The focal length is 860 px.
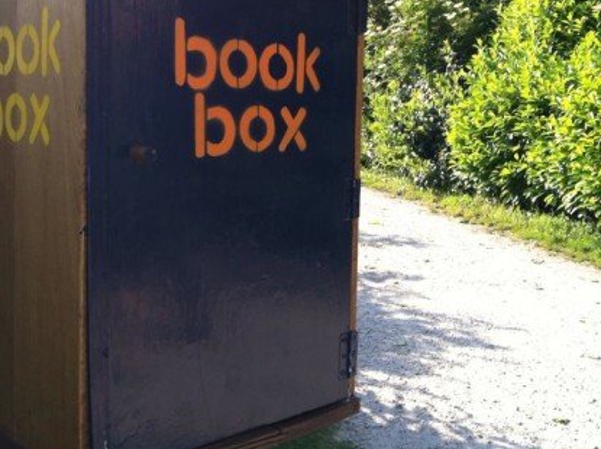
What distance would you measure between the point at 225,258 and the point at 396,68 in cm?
1035

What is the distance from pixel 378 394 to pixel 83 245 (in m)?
2.84

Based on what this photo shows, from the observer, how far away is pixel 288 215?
2342mm

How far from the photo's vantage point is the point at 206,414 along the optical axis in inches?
88.5

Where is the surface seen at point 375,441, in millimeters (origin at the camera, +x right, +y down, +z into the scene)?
(347, 996, 3982)

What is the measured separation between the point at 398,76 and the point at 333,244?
10008 millimetres

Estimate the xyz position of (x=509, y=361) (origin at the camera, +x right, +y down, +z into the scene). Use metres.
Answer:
(1.21, 0.79, 4.98)

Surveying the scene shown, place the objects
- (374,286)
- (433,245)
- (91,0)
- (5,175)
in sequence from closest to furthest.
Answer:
(91,0) < (5,175) < (374,286) < (433,245)

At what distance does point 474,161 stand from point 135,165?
26.0 feet

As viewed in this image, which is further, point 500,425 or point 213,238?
point 500,425

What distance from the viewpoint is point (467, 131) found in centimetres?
972

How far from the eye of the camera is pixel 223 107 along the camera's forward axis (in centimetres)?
215

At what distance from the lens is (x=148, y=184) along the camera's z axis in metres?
2.03

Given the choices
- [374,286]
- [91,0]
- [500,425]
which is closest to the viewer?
[91,0]

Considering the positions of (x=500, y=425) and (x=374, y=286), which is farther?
(x=374, y=286)

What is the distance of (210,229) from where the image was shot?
85.6 inches

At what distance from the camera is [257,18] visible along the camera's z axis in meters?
2.19

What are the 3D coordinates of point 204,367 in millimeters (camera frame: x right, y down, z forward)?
(-245, 366, 2224)

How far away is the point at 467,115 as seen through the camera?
980cm

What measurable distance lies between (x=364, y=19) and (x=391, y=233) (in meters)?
6.08

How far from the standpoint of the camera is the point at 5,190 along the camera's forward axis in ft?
7.37

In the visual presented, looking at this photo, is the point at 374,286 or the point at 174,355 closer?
the point at 174,355

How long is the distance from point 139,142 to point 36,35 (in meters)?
0.38
